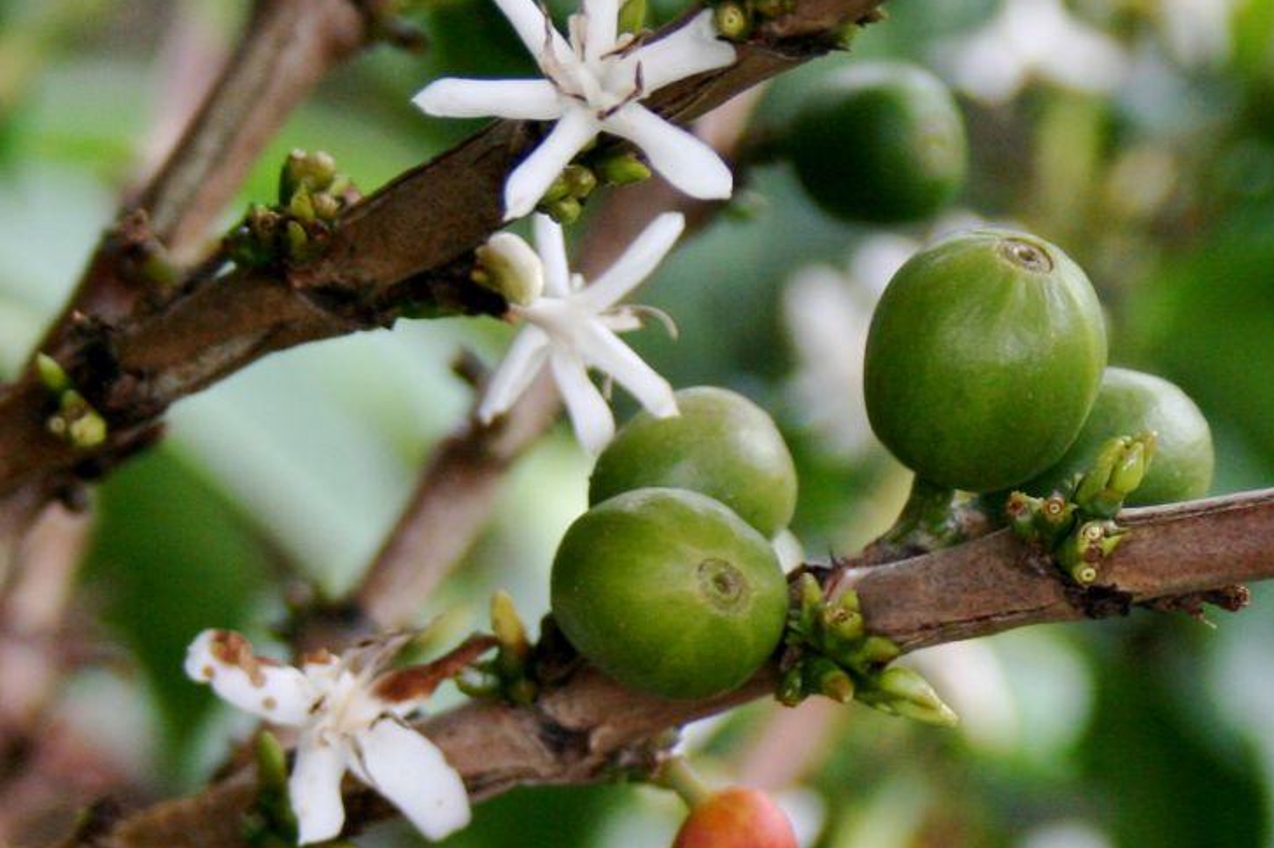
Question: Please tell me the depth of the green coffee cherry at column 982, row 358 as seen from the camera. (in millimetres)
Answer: 225

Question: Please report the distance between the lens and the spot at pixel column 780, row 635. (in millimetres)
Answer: 224

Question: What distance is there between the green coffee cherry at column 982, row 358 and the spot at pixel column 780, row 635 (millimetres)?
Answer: 22

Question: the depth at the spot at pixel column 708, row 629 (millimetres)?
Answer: 215

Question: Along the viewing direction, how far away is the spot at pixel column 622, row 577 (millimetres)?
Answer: 215

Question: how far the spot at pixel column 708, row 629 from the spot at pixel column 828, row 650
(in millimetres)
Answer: 12

